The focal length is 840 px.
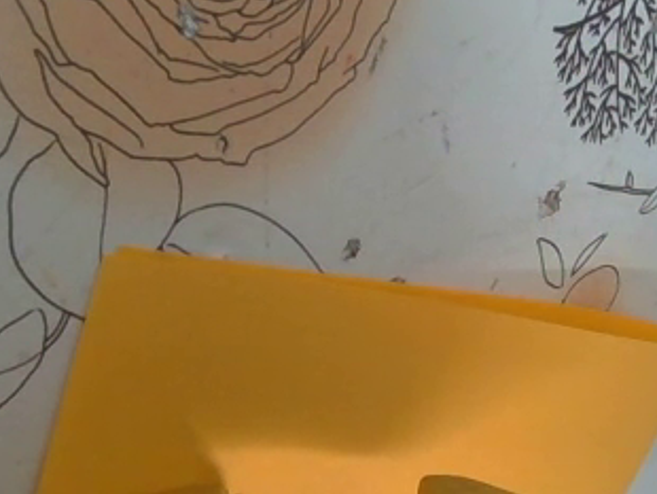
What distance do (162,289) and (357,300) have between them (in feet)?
0.075

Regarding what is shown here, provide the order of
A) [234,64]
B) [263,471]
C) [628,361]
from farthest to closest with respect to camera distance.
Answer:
[628,361]
[263,471]
[234,64]

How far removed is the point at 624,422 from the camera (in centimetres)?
13.3

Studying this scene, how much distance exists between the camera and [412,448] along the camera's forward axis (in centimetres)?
10.5

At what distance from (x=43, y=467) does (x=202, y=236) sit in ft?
0.086

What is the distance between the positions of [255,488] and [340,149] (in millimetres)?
39

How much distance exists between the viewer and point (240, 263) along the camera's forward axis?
82mm

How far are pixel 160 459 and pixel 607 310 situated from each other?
72 mm

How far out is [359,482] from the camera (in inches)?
4.03

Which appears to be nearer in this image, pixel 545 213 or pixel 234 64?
pixel 234 64

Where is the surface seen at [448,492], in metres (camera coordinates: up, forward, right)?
(-0.025, 0.087, 0.012)

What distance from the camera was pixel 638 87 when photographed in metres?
0.108

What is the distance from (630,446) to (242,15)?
0.332 feet

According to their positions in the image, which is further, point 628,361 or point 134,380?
point 628,361

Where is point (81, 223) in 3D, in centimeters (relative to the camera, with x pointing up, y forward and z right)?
(0.2, 7.1, -2.1)

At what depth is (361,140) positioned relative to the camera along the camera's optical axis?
0.085m

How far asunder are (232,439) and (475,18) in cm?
5.1

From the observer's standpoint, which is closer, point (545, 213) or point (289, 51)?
point (289, 51)

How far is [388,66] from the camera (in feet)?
0.273

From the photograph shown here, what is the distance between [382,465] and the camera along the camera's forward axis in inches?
4.06

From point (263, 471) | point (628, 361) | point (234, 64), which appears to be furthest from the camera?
point (628, 361)

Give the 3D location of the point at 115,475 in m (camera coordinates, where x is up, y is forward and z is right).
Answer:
(-0.023, 0.083, -0.021)

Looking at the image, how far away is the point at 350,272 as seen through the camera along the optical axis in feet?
0.300
